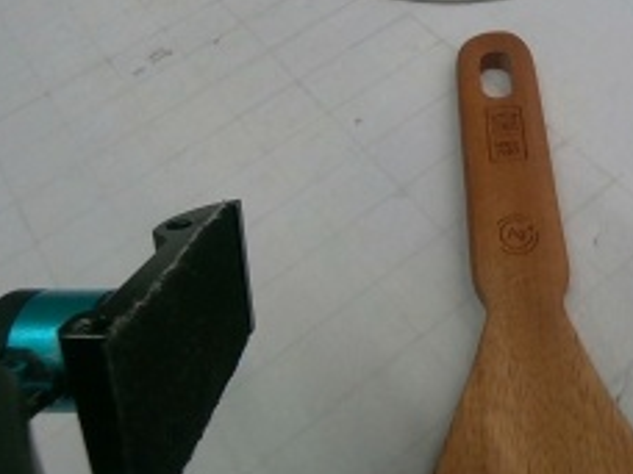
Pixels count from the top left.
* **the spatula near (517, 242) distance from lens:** 0.151 m
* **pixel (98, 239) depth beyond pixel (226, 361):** 0.101 m
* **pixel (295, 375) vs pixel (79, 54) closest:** pixel (295, 375)
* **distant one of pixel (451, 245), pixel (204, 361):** pixel (451, 245)
